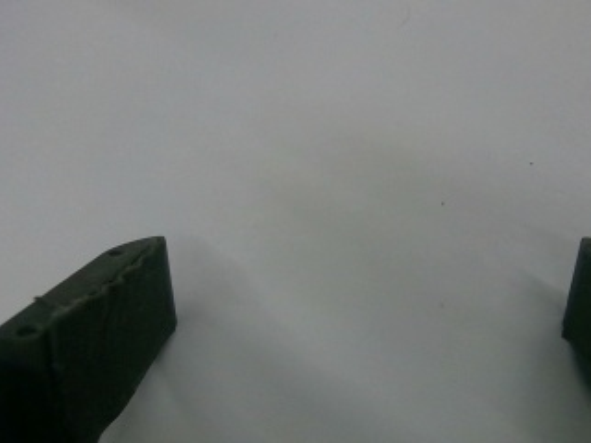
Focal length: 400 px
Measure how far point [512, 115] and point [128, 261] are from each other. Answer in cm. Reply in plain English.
A string stretched from point [512, 115] to point [128, 261] would measure 12 centimetres.

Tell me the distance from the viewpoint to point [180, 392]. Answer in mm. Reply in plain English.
The range from the camera to point [180, 392] is 105 millimetres.

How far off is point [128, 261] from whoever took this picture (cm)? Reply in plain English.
The distance between the lens and point [128, 261] is 8 centimetres.

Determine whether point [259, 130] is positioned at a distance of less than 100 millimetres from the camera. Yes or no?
no

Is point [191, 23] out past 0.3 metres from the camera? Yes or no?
no

